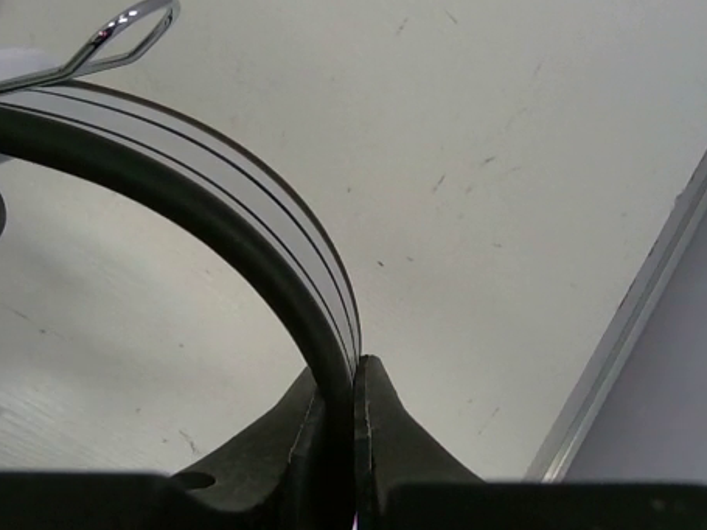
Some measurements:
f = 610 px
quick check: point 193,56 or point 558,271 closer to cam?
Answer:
In the comparison between point 193,56 and point 558,271, the closer to the camera is point 193,56.
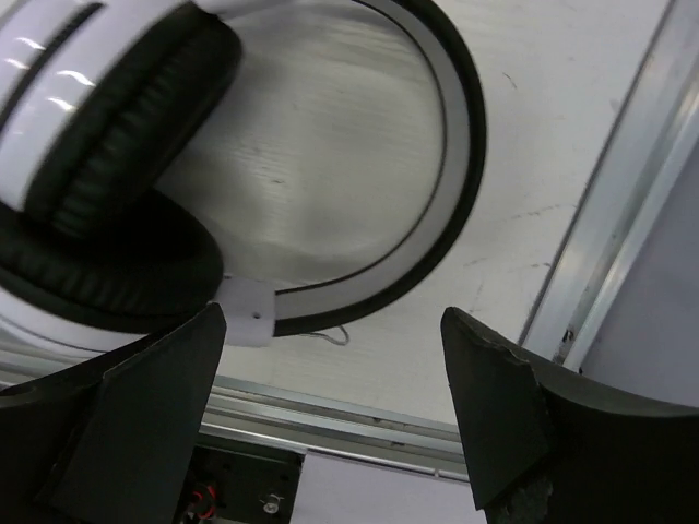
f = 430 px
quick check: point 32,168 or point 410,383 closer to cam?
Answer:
In the comparison between point 32,168 and point 410,383, the closer to the camera is point 32,168.
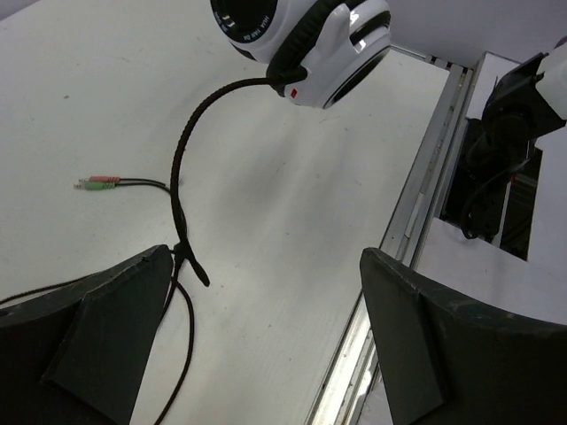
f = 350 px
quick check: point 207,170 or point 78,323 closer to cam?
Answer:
In the comparison between point 207,170 and point 78,323, the closer to the camera is point 78,323.
